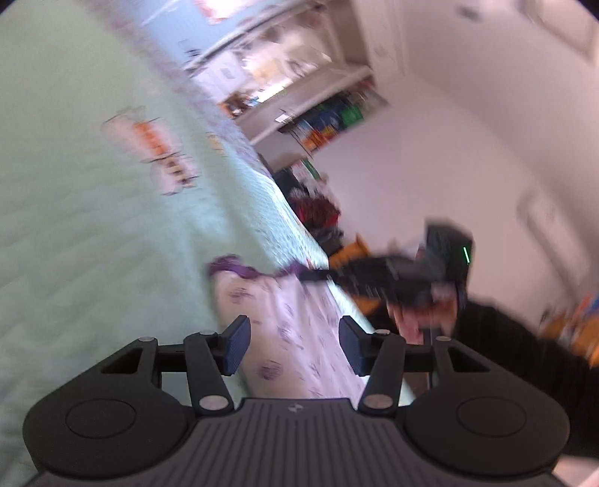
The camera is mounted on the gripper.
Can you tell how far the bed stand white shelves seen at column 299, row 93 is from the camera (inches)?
103.9 inches

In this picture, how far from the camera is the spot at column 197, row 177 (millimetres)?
390 millimetres

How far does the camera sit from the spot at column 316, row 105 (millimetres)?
2674 millimetres

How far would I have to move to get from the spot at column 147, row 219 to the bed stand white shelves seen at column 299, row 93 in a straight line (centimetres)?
296.2 centimetres

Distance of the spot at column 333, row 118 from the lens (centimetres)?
265.3 centimetres

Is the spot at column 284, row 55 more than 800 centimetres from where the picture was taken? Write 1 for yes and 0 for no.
0

